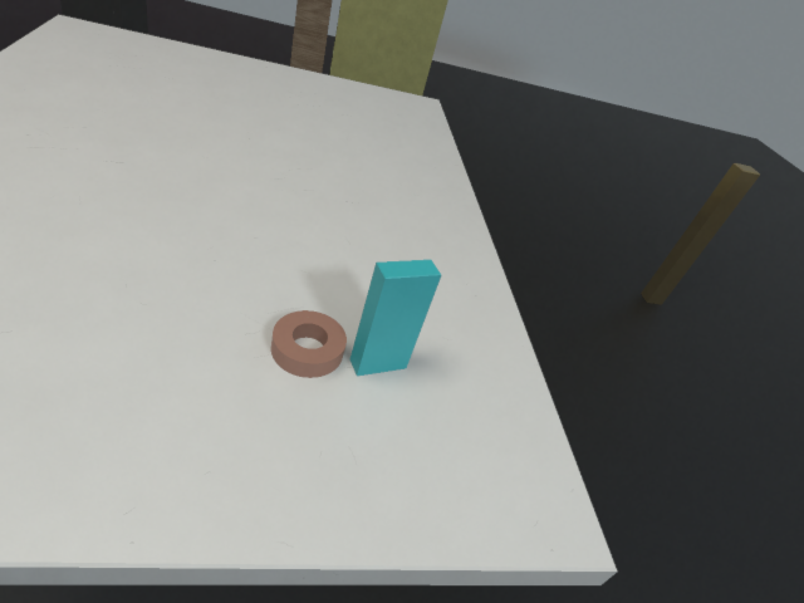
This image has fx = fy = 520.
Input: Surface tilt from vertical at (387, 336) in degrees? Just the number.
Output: 0
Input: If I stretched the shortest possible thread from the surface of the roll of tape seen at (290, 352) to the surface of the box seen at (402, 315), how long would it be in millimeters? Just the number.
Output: 7
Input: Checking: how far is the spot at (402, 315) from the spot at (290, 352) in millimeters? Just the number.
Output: 102
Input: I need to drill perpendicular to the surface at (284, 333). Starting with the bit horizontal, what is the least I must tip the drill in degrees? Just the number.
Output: 90
